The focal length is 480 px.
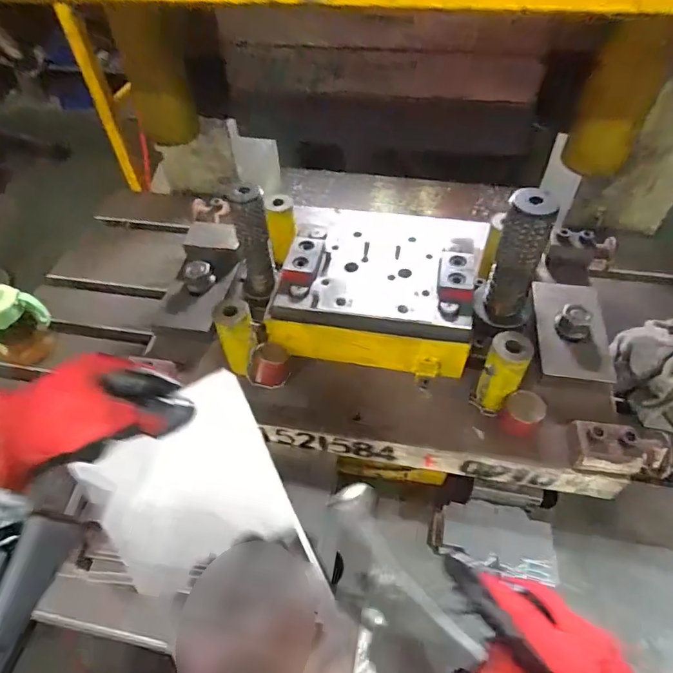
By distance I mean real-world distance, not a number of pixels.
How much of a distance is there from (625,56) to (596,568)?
538mm

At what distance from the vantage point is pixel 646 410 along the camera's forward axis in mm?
668

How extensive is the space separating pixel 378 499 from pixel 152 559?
0.32 m

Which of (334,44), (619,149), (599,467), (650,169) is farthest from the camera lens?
(650,169)

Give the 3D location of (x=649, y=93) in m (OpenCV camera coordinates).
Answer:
(0.177, -0.138, 0.270)

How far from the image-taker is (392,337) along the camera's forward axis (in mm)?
543

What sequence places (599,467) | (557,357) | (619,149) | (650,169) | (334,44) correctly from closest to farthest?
(619,149)
(334,44)
(599,467)
(557,357)
(650,169)

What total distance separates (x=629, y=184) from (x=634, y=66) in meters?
0.71

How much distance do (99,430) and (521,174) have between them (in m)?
1.40

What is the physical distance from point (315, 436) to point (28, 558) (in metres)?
0.31

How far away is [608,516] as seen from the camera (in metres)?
0.59

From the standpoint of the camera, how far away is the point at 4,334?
2.384 feet

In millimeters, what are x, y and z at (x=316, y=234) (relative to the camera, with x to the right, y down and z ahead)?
(-26, -133, 622)

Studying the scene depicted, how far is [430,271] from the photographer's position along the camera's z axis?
22.24 inches

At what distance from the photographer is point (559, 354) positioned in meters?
0.55

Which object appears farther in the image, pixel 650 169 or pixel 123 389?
pixel 650 169

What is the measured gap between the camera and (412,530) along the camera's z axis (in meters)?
0.59

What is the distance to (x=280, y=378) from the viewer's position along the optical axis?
1.853 ft

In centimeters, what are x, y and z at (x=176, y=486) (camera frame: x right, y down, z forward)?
(-11.6, 10.9, 34.5)

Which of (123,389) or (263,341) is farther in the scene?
(263,341)

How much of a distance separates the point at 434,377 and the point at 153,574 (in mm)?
358

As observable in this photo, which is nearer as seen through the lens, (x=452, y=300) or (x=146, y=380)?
(x=146, y=380)

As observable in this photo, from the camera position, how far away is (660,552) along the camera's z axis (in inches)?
22.53
